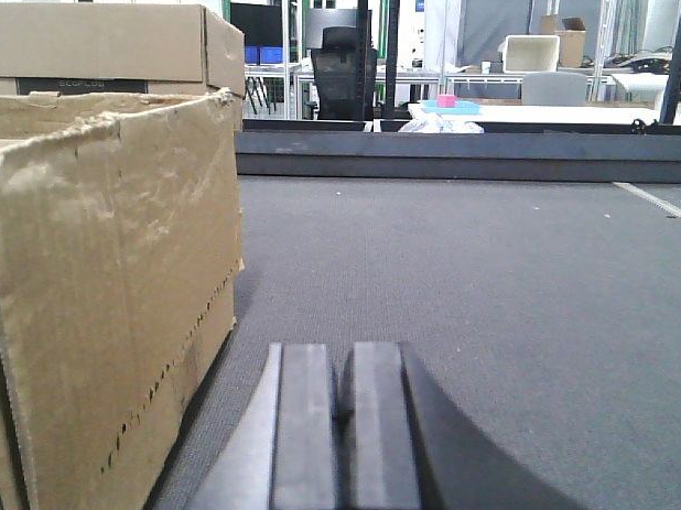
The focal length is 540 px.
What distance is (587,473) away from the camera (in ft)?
1.065

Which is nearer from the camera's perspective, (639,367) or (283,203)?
(639,367)

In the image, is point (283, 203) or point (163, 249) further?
point (283, 203)

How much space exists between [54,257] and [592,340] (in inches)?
16.50

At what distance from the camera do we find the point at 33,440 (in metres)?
0.174

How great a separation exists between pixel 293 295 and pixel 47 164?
0.376 meters

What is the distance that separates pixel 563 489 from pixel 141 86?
833mm

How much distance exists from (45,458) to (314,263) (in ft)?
1.471

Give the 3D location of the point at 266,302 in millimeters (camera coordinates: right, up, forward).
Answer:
(-71, -45, 530)

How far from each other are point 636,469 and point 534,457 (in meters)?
0.055

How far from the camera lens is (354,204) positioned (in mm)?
848

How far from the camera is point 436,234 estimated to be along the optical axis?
718mm

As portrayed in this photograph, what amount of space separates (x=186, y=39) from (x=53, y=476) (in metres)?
0.862

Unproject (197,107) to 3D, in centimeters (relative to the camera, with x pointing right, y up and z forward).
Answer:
(-8.5, 8.8, 32.6)

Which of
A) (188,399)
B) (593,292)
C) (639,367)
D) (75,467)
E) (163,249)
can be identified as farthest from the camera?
(593,292)

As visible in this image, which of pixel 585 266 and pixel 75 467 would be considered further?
pixel 585 266

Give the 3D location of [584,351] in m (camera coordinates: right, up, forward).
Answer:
(0.195, -0.077, 0.449)

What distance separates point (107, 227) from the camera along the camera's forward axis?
21.9 cm

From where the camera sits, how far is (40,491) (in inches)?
7.43

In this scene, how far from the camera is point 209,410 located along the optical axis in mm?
369

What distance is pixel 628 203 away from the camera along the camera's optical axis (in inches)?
34.05

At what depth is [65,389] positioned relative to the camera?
0.630 ft

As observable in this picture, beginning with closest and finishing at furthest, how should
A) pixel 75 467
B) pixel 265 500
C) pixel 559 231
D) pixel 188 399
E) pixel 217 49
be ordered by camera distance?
pixel 265 500, pixel 75 467, pixel 188 399, pixel 559 231, pixel 217 49
